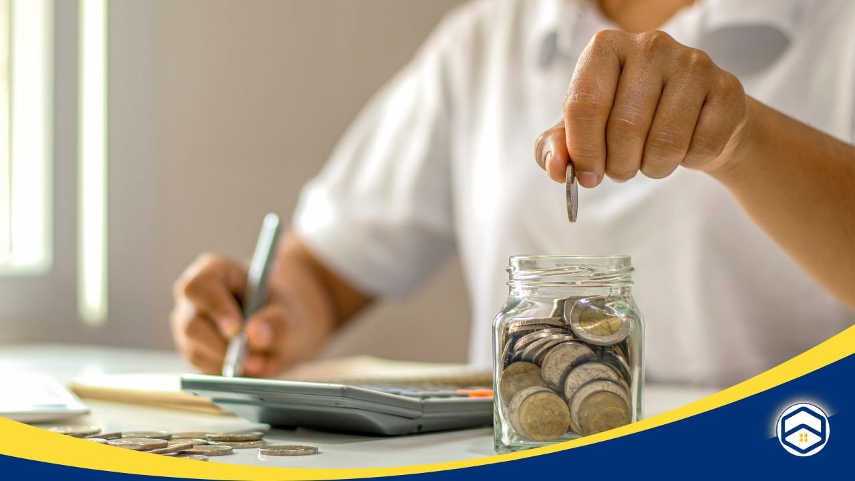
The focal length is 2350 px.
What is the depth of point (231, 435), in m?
0.946
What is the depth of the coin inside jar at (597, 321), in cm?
88.7
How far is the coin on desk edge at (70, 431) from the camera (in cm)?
95.6
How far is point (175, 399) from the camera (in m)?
1.125
